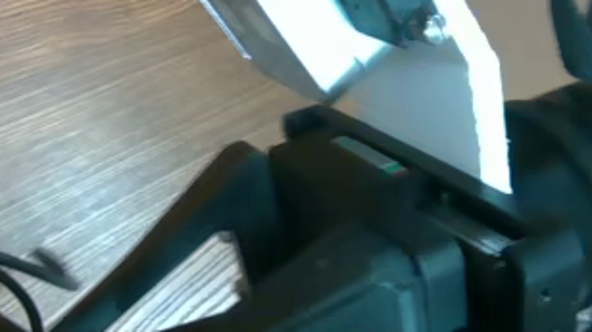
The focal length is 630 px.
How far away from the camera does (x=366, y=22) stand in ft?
0.377

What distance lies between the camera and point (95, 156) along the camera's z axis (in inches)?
14.24

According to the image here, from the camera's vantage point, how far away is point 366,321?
11.3 cm

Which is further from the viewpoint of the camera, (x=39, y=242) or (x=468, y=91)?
(x=39, y=242)

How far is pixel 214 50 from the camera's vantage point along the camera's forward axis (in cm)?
47.4

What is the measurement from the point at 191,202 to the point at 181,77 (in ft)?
0.955

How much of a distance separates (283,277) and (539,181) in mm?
67

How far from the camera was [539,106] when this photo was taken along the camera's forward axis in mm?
163

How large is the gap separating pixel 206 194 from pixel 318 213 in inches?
1.27

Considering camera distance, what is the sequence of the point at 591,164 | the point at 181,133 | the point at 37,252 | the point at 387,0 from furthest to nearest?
the point at 181,133 → the point at 37,252 → the point at 591,164 → the point at 387,0

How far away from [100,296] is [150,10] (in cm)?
31.4

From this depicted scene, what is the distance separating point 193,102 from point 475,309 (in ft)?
1.130

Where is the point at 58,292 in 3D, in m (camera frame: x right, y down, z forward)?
(-0.126, 0.067, 0.318)

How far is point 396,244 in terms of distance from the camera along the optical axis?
116 mm

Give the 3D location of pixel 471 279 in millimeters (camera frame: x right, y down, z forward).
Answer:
(33, 22, 118)

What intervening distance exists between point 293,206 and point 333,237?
37mm

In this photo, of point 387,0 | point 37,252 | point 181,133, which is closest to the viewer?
point 387,0

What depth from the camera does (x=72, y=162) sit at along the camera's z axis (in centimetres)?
34.8

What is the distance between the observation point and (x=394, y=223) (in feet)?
0.397

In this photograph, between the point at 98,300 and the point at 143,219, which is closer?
the point at 98,300

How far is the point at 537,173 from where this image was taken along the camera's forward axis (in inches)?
5.88

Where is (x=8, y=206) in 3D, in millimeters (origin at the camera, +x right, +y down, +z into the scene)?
(-148, 21, 310)

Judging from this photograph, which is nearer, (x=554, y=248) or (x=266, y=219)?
(x=554, y=248)
